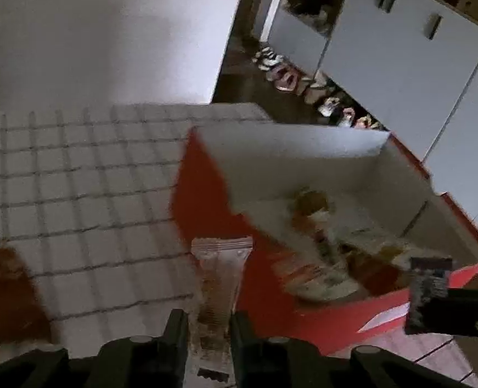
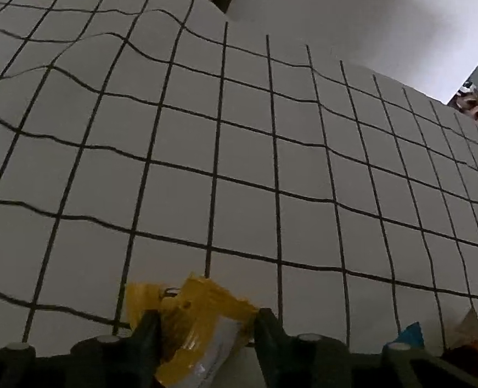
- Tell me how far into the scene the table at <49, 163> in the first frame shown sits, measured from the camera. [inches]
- That's 17.1 inches.
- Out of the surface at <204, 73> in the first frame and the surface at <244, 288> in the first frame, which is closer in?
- the surface at <244, 288> in the first frame
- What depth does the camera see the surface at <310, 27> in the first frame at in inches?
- It's about 101.9 inches away.
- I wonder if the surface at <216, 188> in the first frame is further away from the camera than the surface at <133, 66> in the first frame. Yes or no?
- No
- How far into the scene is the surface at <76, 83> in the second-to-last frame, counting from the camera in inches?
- Depth: 44.9 inches.
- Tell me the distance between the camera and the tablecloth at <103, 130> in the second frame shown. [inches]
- It's 8.7 inches away.
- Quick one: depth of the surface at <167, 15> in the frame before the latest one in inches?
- The camera is 44.4 inches from the surface at <167, 15> in the frame before the latest one.
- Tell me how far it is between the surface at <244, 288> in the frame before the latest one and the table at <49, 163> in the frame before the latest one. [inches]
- Close to 11.0 inches.
